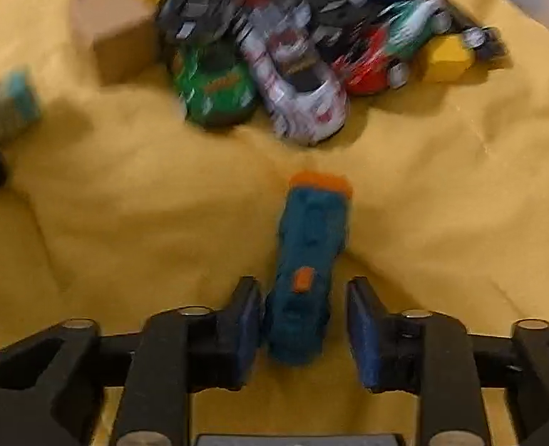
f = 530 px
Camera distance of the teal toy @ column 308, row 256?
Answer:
14.7 cm
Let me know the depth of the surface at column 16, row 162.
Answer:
19.2 cm
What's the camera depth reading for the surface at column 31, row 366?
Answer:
8.0 cm
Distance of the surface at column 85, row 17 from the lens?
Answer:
19.6 cm
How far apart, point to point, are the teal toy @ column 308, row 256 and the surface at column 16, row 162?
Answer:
12.5 cm
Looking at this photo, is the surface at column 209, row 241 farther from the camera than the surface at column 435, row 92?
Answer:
no
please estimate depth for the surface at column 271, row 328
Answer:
14.5 cm
